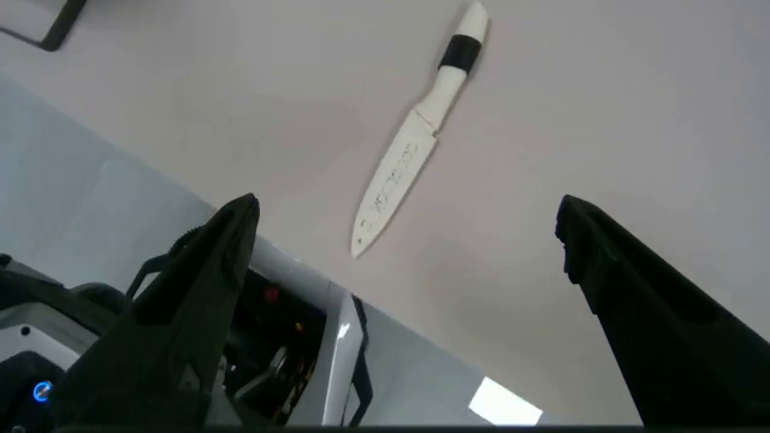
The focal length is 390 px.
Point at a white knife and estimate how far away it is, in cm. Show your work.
Location: (404, 158)
Edge pixels: (403, 122), (436, 141)
Size in the image = √((436 - 403)² + (141 - 122)²) = 38 px
Real size ≈ 3.0 cm
Distance = focal length × real size / size in the image = 390 × 3.0 / 38 = 30.8 cm
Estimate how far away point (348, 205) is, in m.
0.306
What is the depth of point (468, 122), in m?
0.300
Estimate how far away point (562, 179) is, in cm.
29.6
